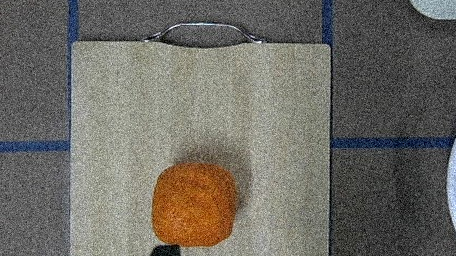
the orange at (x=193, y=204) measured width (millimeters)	70
